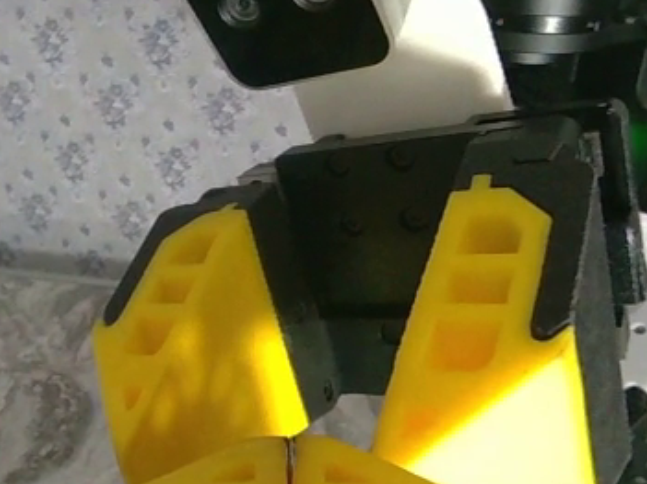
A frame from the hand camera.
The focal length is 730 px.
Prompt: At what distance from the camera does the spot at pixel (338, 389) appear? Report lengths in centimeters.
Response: 19.3 cm from the camera.

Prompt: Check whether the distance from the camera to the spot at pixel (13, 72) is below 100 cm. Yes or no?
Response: Yes.

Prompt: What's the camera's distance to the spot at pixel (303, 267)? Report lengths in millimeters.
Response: The camera is 181 mm from the spot at pixel (303, 267).

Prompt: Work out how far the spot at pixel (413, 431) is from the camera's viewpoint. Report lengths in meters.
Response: About 0.104 m from the camera.

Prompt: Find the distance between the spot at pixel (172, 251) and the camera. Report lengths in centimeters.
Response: I'd estimate 15.4 cm.

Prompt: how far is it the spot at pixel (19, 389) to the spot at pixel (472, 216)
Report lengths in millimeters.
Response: 550 mm or so.

